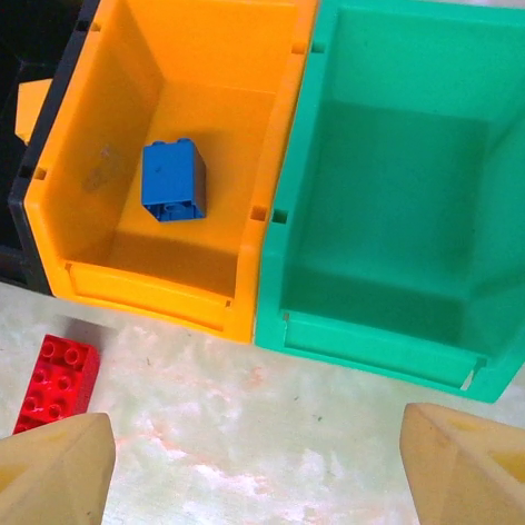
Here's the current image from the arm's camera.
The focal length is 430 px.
**If the image is split into two equal columns numbered 0 and 1 from the right, which holds the green rectangular bin at x=423, y=158, column 1 or column 0?**
column 0

**To keep a napkin apart from the green rectangular bin at x=423, y=158, which side of the photo, right or left, should it be placed on?**
left

**If the camera image were accidentally flipped horizontally once, which side of the gripper would the small red studded brick at x=56, y=380 be on, right or left?**
right

